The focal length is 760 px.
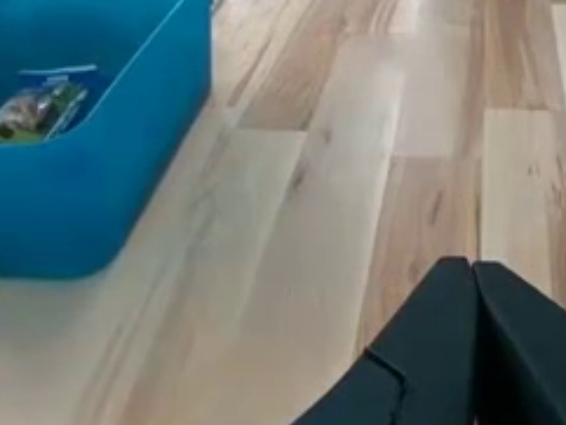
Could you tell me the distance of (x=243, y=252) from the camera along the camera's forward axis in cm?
32.8

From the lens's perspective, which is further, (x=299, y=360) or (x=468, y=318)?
(x=299, y=360)

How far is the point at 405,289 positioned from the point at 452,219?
0.161ft

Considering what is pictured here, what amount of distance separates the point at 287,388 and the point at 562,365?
207mm

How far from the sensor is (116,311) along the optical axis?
12.20 inches

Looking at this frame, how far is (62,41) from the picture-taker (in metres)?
0.447

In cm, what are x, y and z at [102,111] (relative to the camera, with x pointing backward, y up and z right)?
(-30.1, 3.9, -6.6)

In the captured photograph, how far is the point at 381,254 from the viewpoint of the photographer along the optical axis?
31.8 cm

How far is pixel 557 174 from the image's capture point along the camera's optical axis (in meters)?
0.347

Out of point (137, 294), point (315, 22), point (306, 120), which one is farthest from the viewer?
point (315, 22)

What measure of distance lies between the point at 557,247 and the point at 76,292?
19.6 centimetres

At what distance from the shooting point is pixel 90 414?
0.272 m

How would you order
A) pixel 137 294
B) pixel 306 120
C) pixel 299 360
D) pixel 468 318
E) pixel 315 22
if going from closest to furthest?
1. pixel 468 318
2. pixel 299 360
3. pixel 137 294
4. pixel 306 120
5. pixel 315 22

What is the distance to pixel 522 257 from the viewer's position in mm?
306

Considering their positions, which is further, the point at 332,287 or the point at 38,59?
the point at 38,59

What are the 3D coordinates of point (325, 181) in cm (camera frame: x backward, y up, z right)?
(-36.2, 1.5, 2.1)

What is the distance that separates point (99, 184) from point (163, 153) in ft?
0.228

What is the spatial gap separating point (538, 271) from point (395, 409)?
254 mm

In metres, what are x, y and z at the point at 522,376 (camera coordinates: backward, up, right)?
(-0.071, -0.016, 0.023)

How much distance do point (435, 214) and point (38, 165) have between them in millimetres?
161

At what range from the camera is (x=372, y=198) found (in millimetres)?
348

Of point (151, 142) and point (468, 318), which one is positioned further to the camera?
point (151, 142)

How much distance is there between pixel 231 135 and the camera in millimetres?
403
